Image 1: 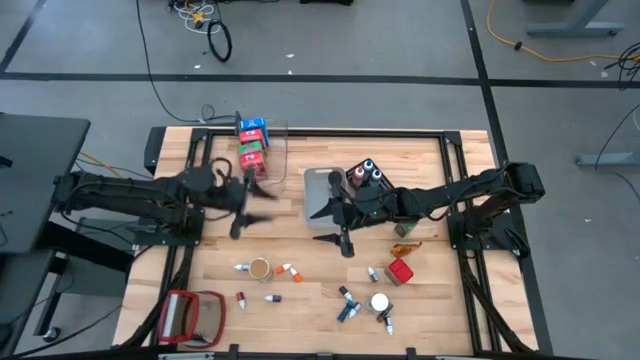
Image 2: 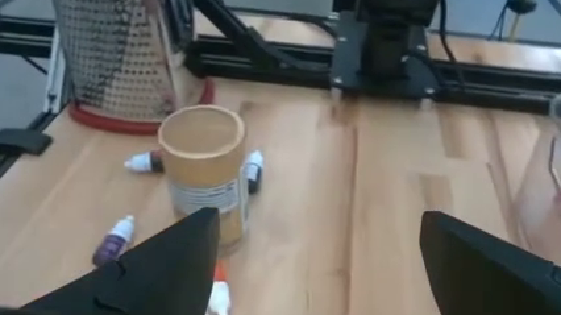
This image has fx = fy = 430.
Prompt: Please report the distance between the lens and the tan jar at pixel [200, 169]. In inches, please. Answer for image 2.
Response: Somewhere near 11.1 in.

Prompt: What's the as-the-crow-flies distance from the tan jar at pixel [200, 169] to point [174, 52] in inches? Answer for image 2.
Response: 7.5 in or so.

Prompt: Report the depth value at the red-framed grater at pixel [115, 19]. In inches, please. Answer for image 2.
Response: Roughly 15.8 in from the viewpoint.

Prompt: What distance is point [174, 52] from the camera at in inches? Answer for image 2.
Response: Close to 16.8 in.

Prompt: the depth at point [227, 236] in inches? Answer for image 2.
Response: The camera is 13.1 in from point [227, 236].

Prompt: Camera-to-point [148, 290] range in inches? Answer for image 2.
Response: Roughly 2.6 in.

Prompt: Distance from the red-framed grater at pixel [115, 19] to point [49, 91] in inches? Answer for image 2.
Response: Estimated: 5.8 in.

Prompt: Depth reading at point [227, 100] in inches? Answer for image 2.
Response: I'd estimate 20.1 in.

